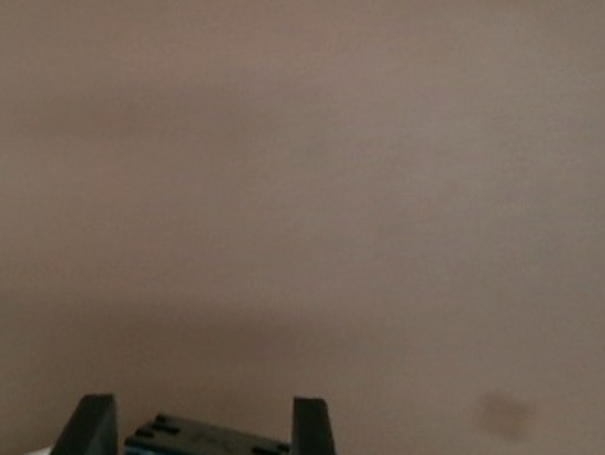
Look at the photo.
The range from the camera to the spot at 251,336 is 0.459 meters.
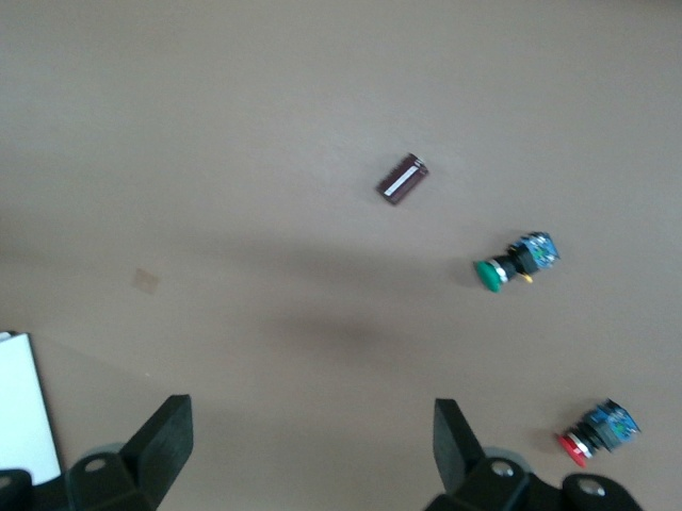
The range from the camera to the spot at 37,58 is 0.456 meters.
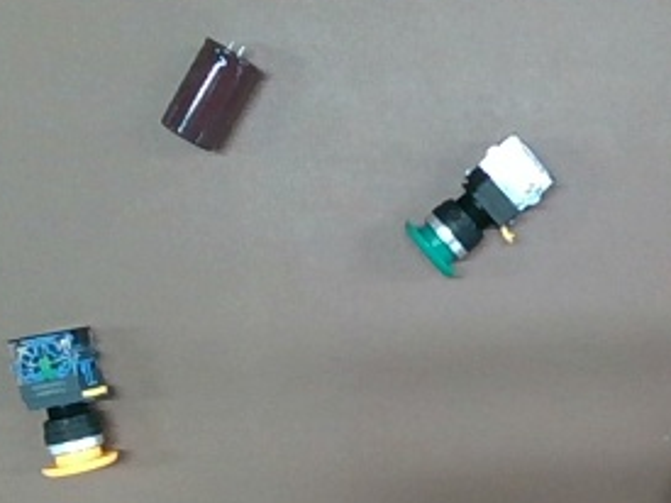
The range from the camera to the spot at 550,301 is 0.513 meters.
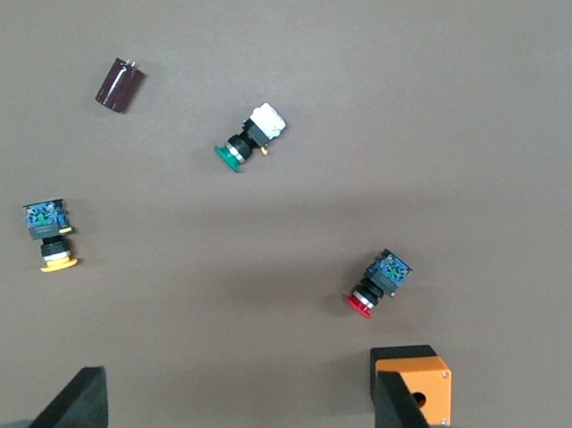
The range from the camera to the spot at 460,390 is 0.579 meters.
